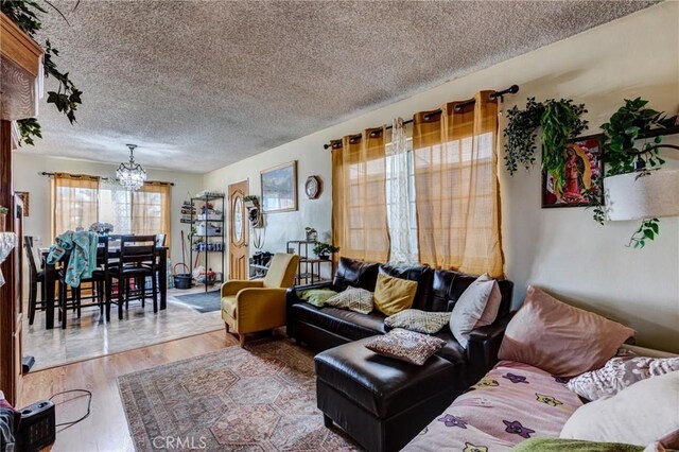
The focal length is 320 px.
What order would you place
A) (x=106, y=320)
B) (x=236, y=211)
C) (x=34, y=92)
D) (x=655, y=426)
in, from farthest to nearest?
1. (x=236, y=211)
2. (x=106, y=320)
3. (x=34, y=92)
4. (x=655, y=426)

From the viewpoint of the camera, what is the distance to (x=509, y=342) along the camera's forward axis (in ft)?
6.09

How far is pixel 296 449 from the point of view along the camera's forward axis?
1731 millimetres

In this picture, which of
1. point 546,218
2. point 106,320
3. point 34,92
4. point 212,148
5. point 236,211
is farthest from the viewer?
point 236,211

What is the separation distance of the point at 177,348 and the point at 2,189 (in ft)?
6.75

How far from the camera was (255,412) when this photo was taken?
2.08m

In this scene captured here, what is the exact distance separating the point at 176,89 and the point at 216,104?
417 mm

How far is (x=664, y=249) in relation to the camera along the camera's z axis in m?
1.81

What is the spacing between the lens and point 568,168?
2145 mm

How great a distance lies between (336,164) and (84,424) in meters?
3.07

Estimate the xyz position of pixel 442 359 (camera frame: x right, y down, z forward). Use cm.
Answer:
(60, 77, 185)

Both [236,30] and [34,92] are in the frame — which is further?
[236,30]

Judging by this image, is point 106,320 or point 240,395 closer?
point 240,395

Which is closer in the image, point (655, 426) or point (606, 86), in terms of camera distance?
point (655, 426)

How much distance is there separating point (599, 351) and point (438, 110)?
205 centimetres

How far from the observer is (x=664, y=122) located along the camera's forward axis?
1.75 m

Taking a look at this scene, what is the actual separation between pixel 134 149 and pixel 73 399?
3692 millimetres

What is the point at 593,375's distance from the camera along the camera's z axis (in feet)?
4.77

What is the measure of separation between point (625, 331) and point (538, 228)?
83 centimetres

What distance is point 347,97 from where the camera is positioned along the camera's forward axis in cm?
304

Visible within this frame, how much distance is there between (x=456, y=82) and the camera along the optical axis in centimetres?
276

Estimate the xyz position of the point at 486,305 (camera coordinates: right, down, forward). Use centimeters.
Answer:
(94, 51, 205)

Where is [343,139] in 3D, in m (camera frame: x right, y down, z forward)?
(0.04, -0.99, 3.66)
